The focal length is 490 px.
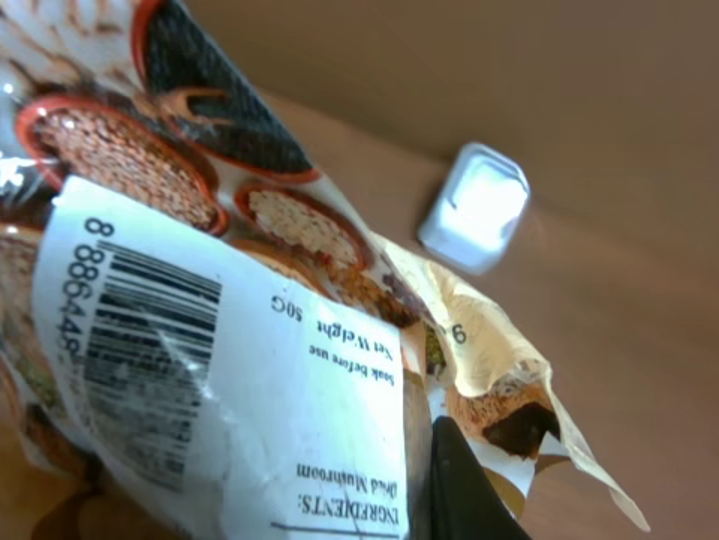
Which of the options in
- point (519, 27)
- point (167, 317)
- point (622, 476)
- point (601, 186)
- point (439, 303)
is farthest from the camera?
point (601, 186)

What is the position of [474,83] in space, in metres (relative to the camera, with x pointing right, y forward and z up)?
(0.136, 0.573, 0.221)

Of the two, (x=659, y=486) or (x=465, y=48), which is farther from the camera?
(x=659, y=486)

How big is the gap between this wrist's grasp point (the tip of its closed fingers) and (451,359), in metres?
0.03

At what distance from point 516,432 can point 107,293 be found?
8.5 centimetres

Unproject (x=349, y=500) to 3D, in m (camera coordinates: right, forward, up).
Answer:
(-0.001, 0.064, -0.030)

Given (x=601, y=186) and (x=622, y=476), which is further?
(x=601, y=186)

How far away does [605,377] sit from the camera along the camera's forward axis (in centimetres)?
63.8

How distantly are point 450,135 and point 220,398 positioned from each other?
2.113 ft

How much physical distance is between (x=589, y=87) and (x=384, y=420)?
22.34 inches

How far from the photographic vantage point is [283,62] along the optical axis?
25.26 inches

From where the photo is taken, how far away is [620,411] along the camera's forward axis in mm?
625

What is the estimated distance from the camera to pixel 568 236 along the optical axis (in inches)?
27.97

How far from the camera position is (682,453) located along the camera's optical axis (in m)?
0.63

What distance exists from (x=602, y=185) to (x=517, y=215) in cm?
15.2

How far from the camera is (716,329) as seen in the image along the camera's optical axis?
0.72 metres

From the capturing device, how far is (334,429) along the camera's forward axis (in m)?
0.07

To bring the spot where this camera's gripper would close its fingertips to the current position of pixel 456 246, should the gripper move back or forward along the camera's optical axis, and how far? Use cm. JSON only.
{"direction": "forward", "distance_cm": 50.5}

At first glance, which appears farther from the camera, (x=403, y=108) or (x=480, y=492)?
(x=403, y=108)

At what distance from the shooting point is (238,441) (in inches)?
2.36

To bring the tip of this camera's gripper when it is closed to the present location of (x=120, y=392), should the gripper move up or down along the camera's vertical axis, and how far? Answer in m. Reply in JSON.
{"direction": "up", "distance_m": 0.019}

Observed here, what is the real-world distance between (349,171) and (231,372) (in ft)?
1.98

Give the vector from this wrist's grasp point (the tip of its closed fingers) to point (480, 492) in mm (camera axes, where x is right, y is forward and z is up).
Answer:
(15, -32, 5)

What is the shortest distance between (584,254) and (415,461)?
0.71 meters

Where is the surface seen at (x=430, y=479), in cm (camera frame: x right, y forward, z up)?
(1.0, 6.9, -3.0)

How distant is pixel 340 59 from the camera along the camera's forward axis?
0.61m

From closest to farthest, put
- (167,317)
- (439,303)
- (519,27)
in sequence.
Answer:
1. (167,317)
2. (439,303)
3. (519,27)
